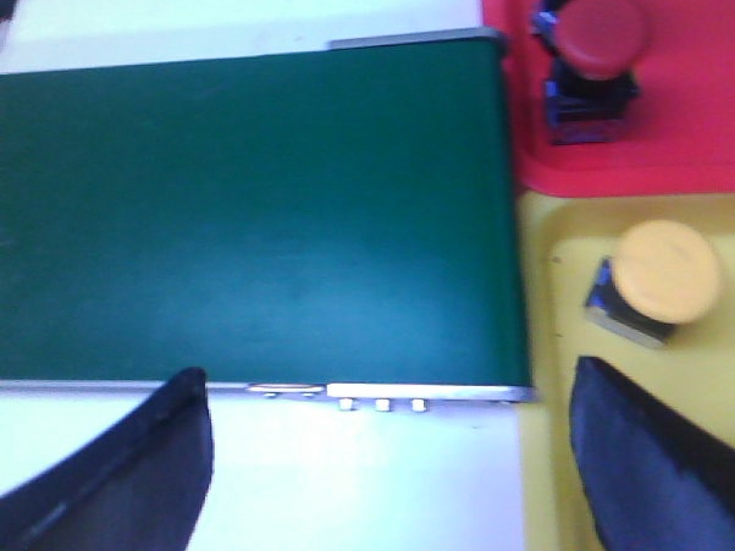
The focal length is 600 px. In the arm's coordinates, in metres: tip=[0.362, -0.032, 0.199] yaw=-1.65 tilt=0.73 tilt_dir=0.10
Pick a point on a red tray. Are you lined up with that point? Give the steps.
Red tray: at (703, 121)
Spot straight below the gripper: (461, 447)
Offset right in the picture ≈ 0.132 m
Offset up in the picture ≈ 0.156 m
Picture right, in the arm's axes = (cos(yaw), sin(yaw)) = (cos(-1.65), sin(-1.65)) = (-0.079, -0.997)
Picture up, in the arm's axes = (-sin(yaw), cos(yaw)) = (0.997, -0.079)
Move = offset right * picture right + offset up * picture up = 0.132 * (-0.079, -0.997) + 0.156 * (0.997, -0.079) = (0.145, -0.144) m
Goal = tip + move = (0.362, -0.032) + (0.145, -0.144) = (0.507, -0.176) m
Distance to move = sqrt(0.145^2 + (-0.144)^2) = 0.204 m
Lined up (within 0.02 m)? 0.204 >= 0.02, so no
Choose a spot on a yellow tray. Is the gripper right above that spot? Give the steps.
Yellow tray: at (717, 372)
Spot straight below the gripper: (461, 447)
Offset right in the picture ≈ 0.117 m
Offset up in the picture ≈ 0.031 m
Picture right, in the arm's axes = (cos(yaw), sin(yaw)) = (cos(-1.65), sin(-1.65)) = (-0.079, -0.997)
Picture up, in the arm's axes = (-sin(yaw), cos(yaw)) = (0.997, -0.079)
Move = offset right * picture right + offset up * picture up = 0.117 * (-0.079, -0.997) + 0.031 * (0.997, -0.079) = (0.022, -0.119) m
Goal = tip + move = (0.362, -0.032) + (0.022, -0.119) = (0.384, -0.151) m
Distance to move = sqrt(0.022^2 + (-0.119)^2) = 0.121 m
Lined up (within 0.02 m)? 0.121 >= 0.02, so no
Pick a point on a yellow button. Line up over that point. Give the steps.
Yellow button: at (666, 265)
Spot straight below the gripper: (461, 447)
Offset right in the picture ≈ 0.082 m
Offset up in the picture ≈ 0.059 m
Picture right, in the arm's axes = (cos(yaw), sin(yaw)) = (cos(-1.65), sin(-1.65)) = (-0.079, -0.997)
Picture up, in the arm's axes = (-sin(yaw), cos(yaw)) = (0.997, -0.079)
Move = offset right * picture right + offset up * picture up = 0.082 * (-0.079, -0.997) + 0.059 * (0.997, -0.079) = (0.052, -0.086) m
Goal = tip + move = (0.362, -0.032) + (0.052, -0.086) = (0.414, -0.118) m
Distance to move = sqrt(0.052^2 + (-0.086)^2) = 0.100 m
Lined up already (within 0.02 m)? 0.100 >= 0.02, so no
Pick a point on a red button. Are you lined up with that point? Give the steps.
Red button: at (601, 32)
Spot straight below the gripper: (461, 447)
Offset right in the picture ≈ 0.072 m
Offset up in the picture ≈ 0.158 m
Picture right, in the arm's axes = (cos(yaw), sin(yaw)) = (cos(-1.65), sin(-1.65)) = (-0.079, -0.997)
Picture up, in the arm's axes = (-sin(yaw), cos(yaw)) = (0.997, -0.079)
Move = offset right * picture right + offset up * picture up = 0.072 * (-0.079, -0.997) + 0.158 * (0.997, -0.079) = (0.152, -0.084) m
Goal = tip + move = (0.362, -0.032) + (0.152, -0.084) = (0.514, -0.116) m
Distance to move = sqrt(0.152^2 + (-0.084)^2) = 0.174 m
Lined up (within 0.02 m)? 0.174 >= 0.02, so no
